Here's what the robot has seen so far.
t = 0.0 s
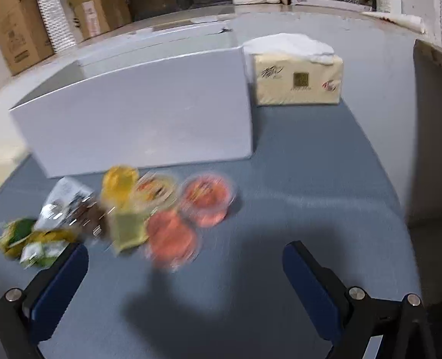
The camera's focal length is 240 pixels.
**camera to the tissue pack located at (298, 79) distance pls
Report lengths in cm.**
30

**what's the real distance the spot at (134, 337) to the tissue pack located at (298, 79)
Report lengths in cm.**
35

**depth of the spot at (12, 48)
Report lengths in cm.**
54

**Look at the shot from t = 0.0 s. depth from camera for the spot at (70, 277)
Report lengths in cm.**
8

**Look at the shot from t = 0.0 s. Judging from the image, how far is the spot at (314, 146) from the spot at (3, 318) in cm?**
29

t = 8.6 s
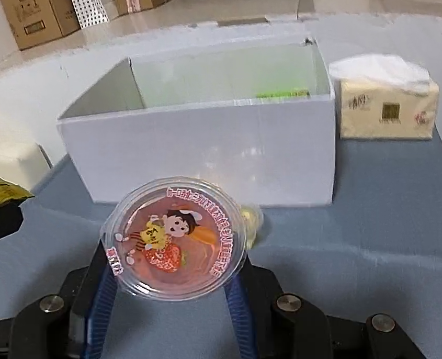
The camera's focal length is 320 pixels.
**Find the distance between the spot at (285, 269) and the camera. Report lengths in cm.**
27

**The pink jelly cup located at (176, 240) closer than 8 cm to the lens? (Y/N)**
N

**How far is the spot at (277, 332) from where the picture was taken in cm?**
7

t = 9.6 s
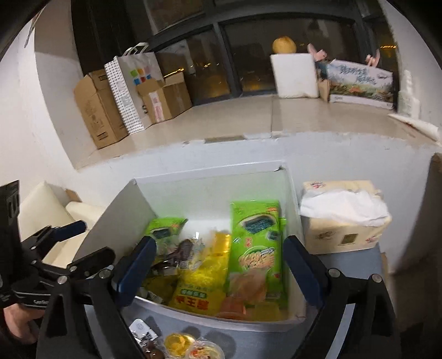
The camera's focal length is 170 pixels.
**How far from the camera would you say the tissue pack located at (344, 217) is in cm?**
16

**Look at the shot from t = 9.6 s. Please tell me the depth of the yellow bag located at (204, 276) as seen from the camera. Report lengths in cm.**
22

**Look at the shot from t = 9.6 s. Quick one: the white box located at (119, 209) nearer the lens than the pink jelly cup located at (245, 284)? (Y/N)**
N

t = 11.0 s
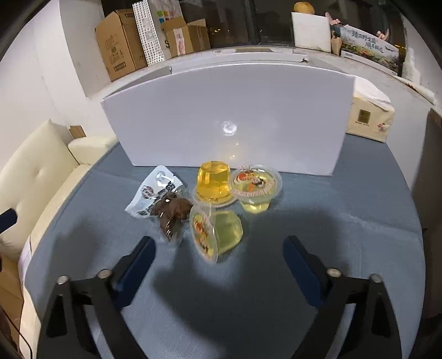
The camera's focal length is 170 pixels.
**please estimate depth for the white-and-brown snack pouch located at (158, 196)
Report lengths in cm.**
18

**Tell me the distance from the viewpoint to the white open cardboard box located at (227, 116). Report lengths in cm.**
15

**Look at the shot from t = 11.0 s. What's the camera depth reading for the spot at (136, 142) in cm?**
20

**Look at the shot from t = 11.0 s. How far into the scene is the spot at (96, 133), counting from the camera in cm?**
76

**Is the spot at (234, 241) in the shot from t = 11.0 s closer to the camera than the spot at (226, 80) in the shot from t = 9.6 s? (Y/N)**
Y

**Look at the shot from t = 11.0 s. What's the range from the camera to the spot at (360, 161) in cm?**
18

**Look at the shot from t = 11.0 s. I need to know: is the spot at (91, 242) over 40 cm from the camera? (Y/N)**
N

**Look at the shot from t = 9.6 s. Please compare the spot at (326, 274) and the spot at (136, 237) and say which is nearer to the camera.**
spot at (326, 274)

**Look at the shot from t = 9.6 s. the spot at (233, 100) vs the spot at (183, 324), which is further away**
spot at (233, 100)

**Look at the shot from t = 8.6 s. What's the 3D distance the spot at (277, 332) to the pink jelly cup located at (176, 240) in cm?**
5

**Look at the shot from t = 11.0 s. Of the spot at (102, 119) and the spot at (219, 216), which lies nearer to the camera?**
spot at (219, 216)

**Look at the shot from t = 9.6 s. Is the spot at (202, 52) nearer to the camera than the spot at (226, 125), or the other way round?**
spot at (226, 125)

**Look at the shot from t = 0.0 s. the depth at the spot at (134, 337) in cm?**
13

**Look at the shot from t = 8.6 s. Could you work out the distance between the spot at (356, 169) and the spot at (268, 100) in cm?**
16

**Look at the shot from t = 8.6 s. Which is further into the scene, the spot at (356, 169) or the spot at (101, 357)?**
spot at (356, 169)

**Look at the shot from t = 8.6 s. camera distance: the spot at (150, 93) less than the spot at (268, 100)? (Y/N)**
N

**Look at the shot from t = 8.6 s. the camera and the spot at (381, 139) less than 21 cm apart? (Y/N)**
N

